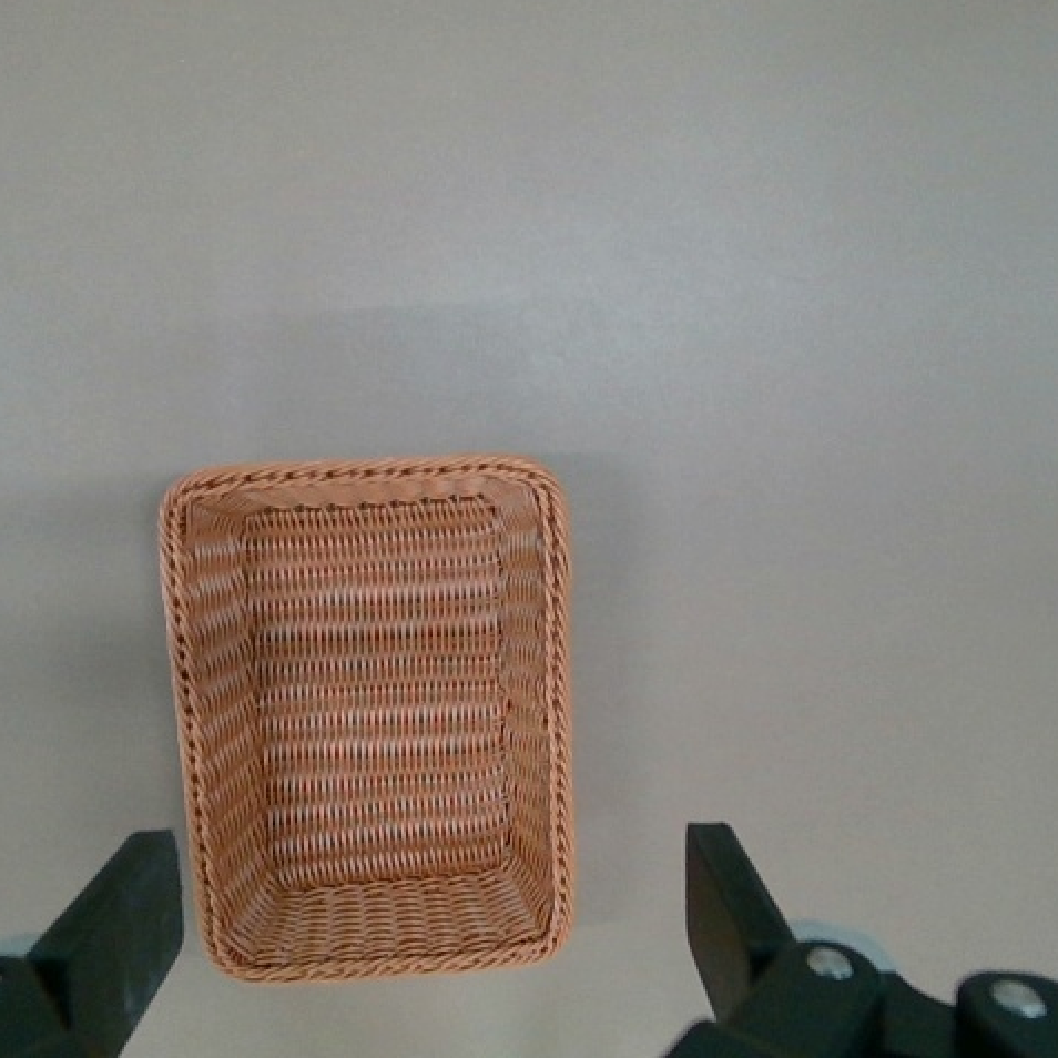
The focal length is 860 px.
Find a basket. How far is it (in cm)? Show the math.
Pixel: (369, 613)
Edge pixels: (360, 462), (384, 974)
Apparent span = √((384 − 360)² + (974 − 462)²) = 513 px
Real span ≈ 33.6 cm
Distance = focal length × real span / apparent span = 860 × 33.6 / 513 = 56.3 cm
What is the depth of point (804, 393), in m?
0.57
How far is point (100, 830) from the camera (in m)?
0.59
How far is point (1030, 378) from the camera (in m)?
0.57
